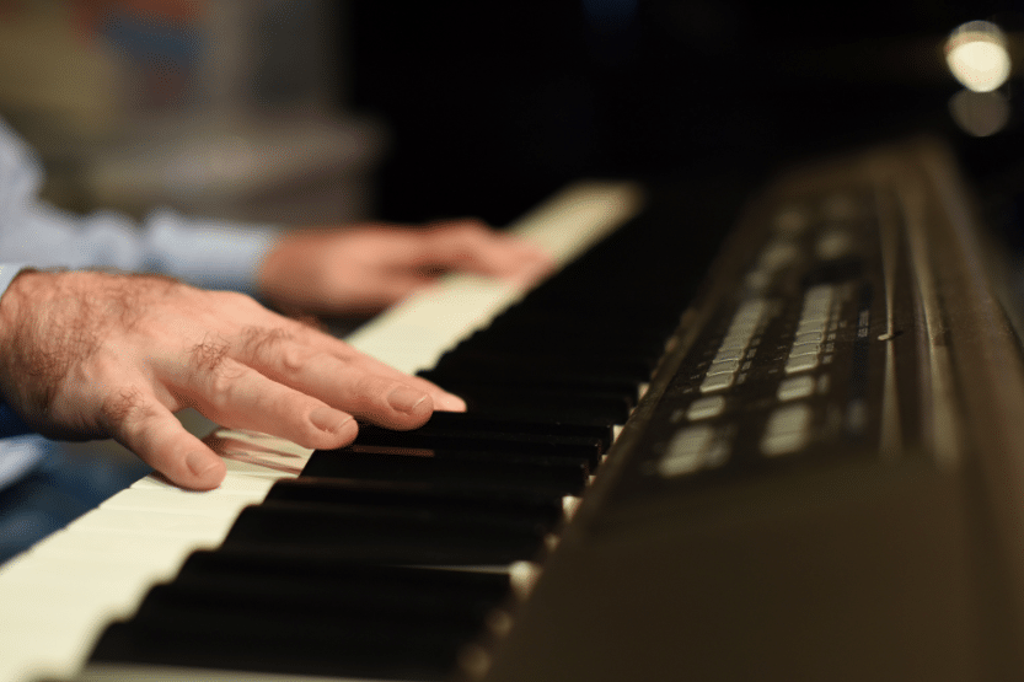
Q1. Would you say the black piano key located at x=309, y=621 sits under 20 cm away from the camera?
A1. no

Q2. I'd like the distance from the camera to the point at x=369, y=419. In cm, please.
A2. 39.6 cm

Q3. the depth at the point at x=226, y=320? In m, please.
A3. 0.407 m

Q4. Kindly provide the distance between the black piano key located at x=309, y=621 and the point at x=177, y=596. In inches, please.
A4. 1.3 in

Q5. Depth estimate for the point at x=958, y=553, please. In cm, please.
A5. 27.5 cm

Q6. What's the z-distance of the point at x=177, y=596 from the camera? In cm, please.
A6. 30.5 cm

